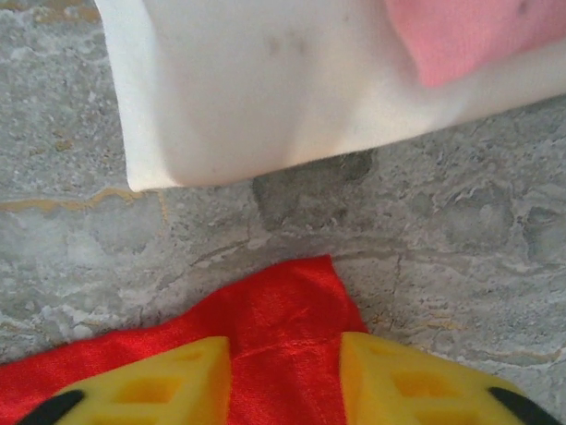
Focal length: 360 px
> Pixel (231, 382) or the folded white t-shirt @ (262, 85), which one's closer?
The folded white t-shirt @ (262, 85)
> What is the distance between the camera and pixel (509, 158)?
3.3 in
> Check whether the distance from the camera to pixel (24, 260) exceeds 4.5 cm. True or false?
True
